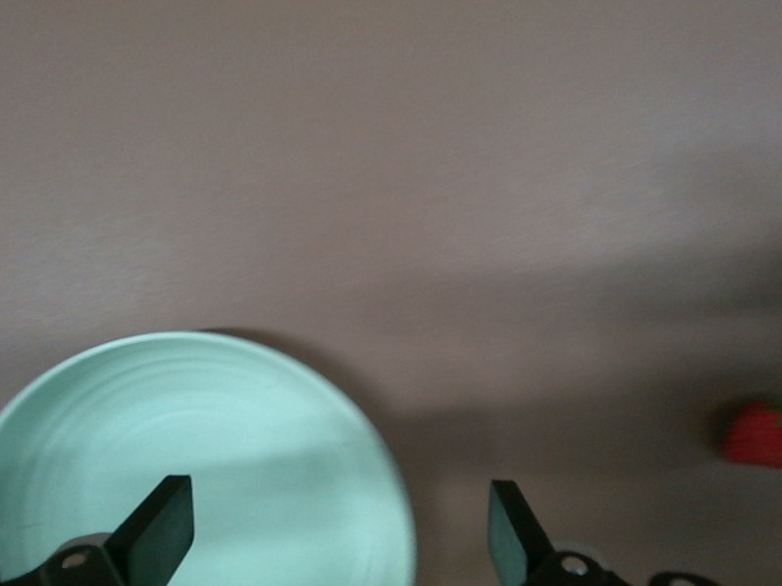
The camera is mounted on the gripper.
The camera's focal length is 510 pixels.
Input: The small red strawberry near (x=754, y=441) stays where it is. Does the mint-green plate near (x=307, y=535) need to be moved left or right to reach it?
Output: right
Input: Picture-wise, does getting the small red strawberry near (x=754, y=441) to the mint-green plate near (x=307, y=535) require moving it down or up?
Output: down
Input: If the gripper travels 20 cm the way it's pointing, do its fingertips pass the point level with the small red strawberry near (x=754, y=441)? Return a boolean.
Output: True
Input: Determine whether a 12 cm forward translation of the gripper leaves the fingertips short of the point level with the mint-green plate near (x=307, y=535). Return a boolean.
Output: False
